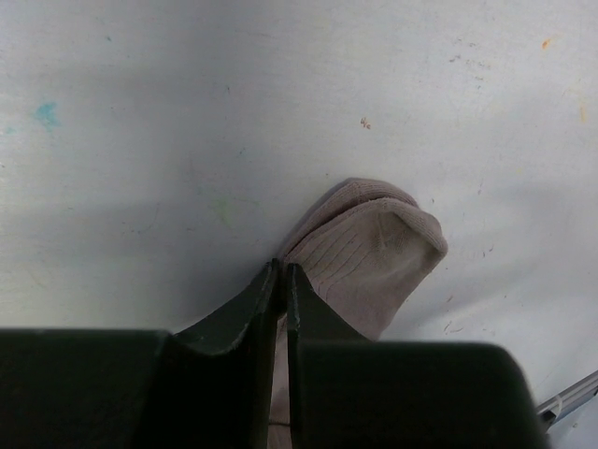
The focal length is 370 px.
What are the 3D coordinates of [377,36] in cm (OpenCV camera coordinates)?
(2.8, -6.7, 12.8)

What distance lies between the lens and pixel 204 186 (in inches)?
4.80

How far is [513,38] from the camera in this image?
160mm

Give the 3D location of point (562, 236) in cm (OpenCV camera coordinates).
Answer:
(20.6, 0.7, 28.1)

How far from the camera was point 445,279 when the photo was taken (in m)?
0.224

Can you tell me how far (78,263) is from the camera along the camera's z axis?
4.45 inches

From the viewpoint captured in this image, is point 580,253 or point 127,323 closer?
point 127,323

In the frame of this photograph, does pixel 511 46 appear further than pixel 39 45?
Yes

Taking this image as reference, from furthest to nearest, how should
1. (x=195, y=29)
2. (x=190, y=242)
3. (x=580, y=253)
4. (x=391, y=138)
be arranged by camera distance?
(x=580, y=253)
(x=391, y=138)
(x=190, y=242)
(x=195, y=29)

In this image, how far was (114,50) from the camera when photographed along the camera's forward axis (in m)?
0.094

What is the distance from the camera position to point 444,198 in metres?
0.187

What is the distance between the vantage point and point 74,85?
0.093 meters

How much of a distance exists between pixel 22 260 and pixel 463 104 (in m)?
0.178

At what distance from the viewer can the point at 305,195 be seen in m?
0.144

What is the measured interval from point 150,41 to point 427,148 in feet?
0.395

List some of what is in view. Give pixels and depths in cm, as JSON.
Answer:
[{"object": "pinkish-tan sock", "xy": [366, 249], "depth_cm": 16.7}]

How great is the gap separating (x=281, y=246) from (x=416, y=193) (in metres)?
0.072

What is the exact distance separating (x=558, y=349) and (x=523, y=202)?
0.290m
